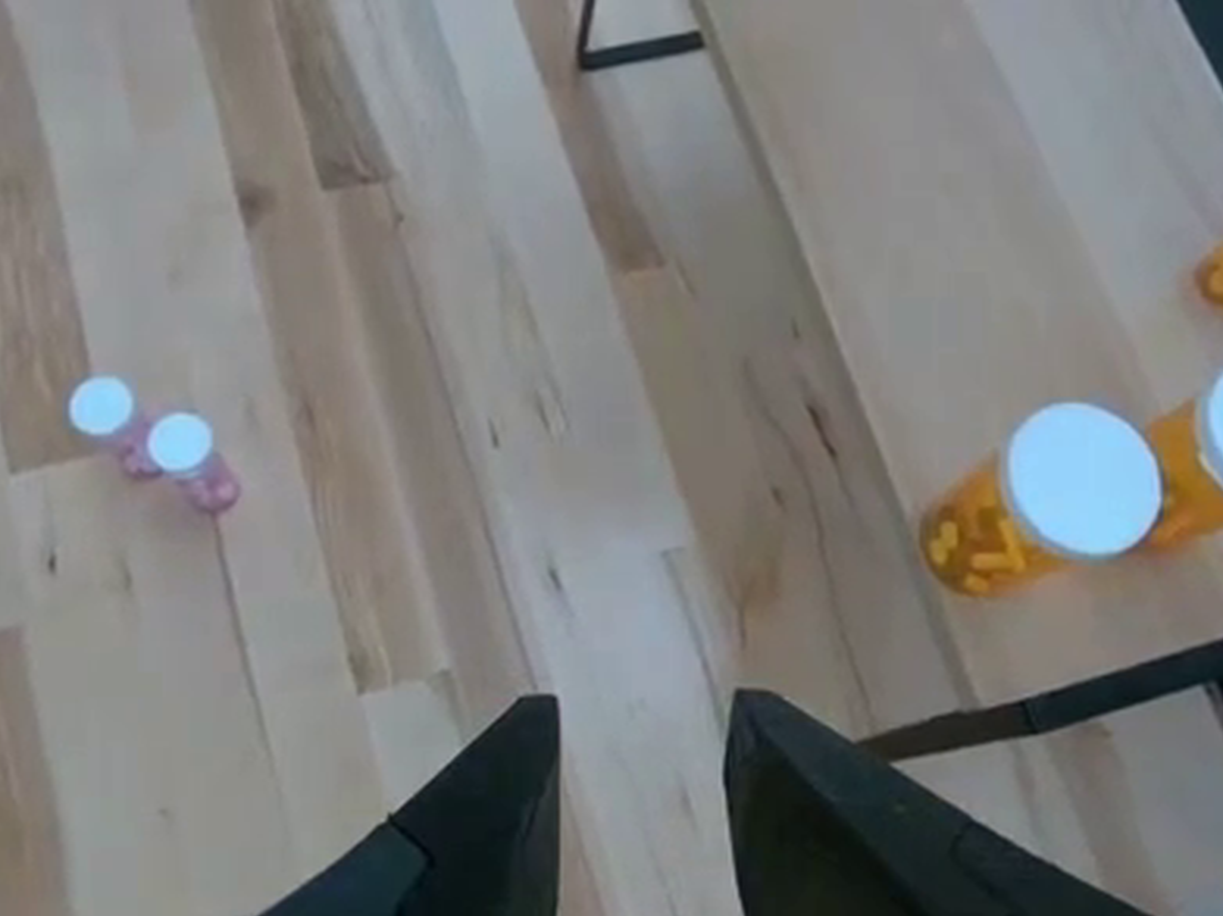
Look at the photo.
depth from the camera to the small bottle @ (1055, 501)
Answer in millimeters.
Its depth is about 280mm.
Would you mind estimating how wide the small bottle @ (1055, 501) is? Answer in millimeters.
Around 39mm across.
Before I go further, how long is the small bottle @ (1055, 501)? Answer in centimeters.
7.5cm end to end.
